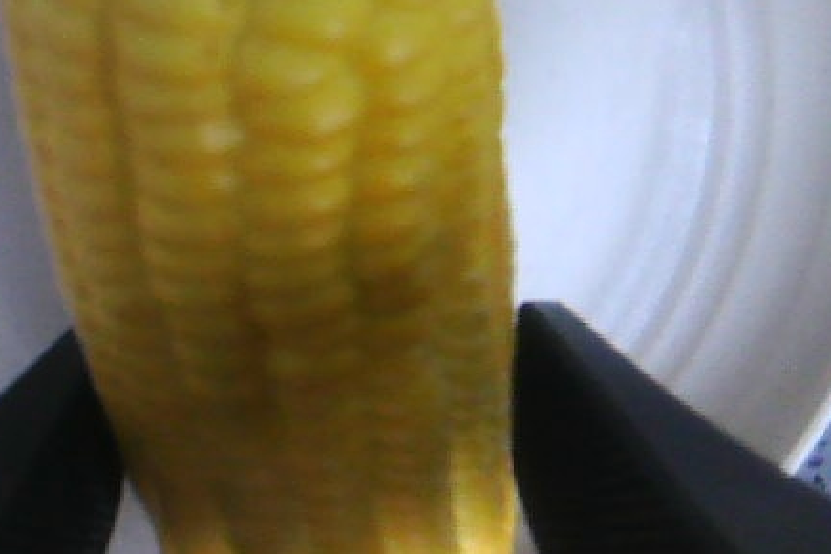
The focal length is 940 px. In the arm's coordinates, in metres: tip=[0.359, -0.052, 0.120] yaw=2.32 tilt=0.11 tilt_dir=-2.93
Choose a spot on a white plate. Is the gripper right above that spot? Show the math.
White plate: at (684, 98)
Where the gripper would land: (317, 374)
Gap right in the picture ≈ 0.064 m
Gap up in the picture ≈ 0.026 m
Picture right, in the arm's axes = (cos(yaw), sin(yaw)) = (cos(2.32), sin(2.32)) = (-0.681, 0.732)
Picture up, in the arm's axes = (-sin(yaw), cos(yaw)) = (-0.732, -0.681)
Move = gap right × picture right + gap up × picture up = 0.064 × (-0.681, 0.732) + 0.026 × (-0.732, -0.681) = (-0.063, 0.029) m
Target = tip + move = (0.359, -0.052) + (-0.063, 0.029) = (0.296, -0.023) m
Length of the move = √((-0.063)² + 0.029²) = 0.069 m
Lined up (within 0.02 m)? 0.069 ≥ 0.02, so no
